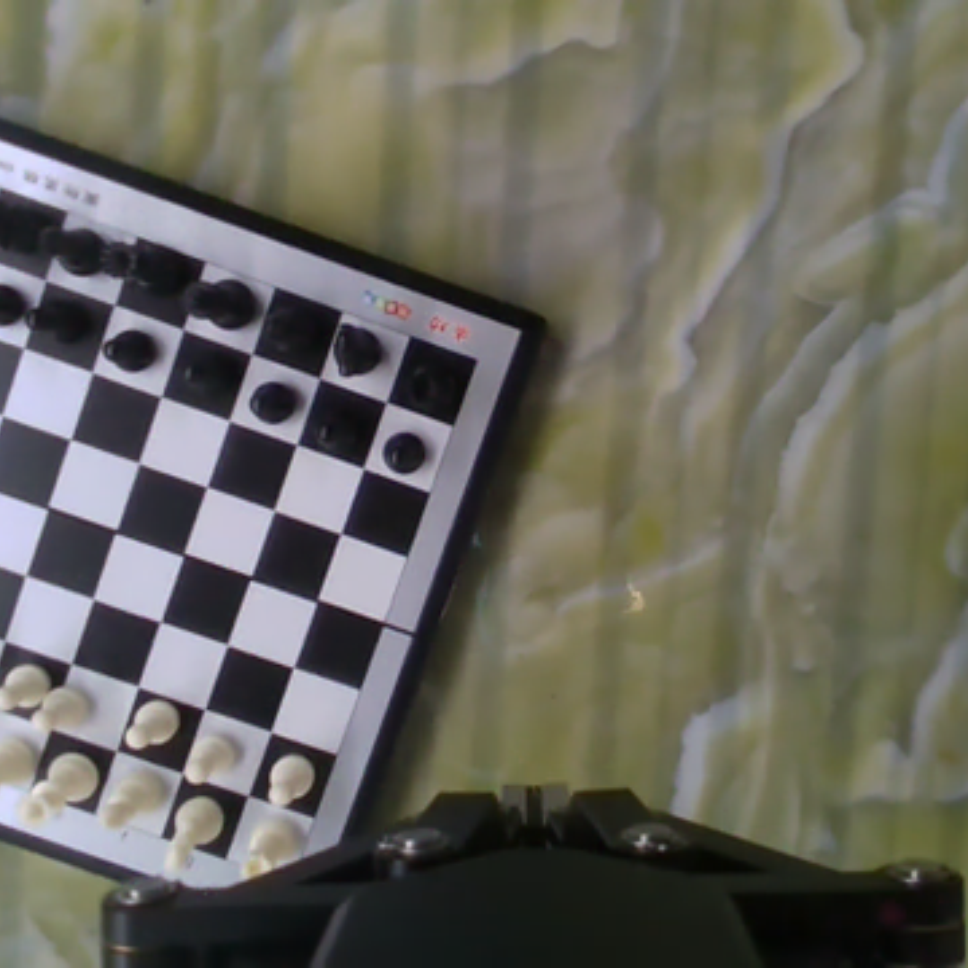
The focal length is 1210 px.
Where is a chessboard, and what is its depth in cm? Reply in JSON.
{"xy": [159, 412], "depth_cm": 38.1}
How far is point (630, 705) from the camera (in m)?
0.41
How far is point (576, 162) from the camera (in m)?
0.39
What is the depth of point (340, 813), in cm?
39.5
